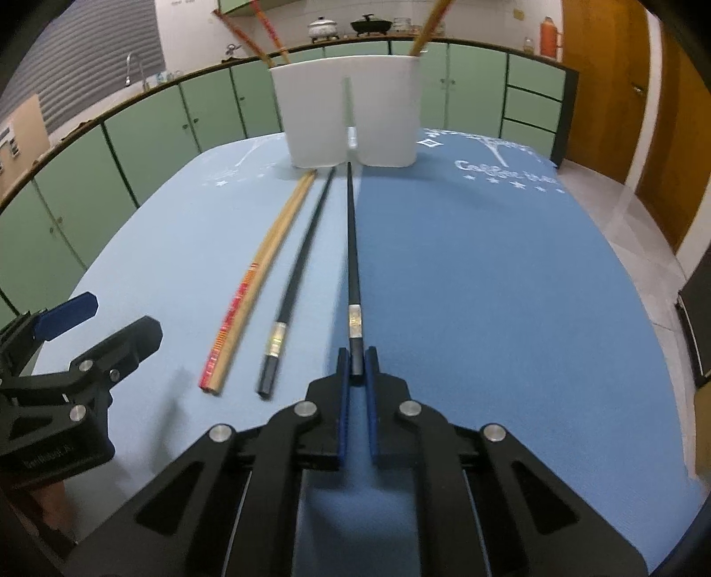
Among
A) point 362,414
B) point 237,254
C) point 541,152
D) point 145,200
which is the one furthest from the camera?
point 541,152

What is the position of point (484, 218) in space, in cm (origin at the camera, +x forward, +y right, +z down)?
(19.9, 10.4, -5.9)

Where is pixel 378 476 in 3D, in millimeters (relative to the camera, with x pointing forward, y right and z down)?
(92, 9, 76)

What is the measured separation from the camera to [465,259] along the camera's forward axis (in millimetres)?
168

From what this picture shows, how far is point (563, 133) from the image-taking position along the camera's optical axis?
1.12 metres

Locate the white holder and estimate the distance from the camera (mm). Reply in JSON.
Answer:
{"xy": [386, 111], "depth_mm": 219}

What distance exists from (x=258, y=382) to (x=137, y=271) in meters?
0.18

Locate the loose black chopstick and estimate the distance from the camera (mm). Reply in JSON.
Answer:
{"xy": [294, 282], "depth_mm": 163}

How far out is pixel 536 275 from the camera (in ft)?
0.51

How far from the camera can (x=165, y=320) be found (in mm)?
153

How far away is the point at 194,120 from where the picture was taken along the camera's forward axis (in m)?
1.12

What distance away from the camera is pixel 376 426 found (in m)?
0.07

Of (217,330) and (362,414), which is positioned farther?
(217,330)

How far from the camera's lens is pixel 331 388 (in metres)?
0.09

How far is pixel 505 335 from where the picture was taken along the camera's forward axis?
130 mm

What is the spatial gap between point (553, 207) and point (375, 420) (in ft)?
0.87

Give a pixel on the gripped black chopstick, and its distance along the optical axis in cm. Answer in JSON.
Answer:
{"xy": [353, 249], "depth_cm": 17.6}

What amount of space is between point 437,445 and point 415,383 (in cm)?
6.0

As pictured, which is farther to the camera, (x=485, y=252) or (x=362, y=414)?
(x=485, y=252)

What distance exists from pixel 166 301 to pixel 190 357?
0.06m
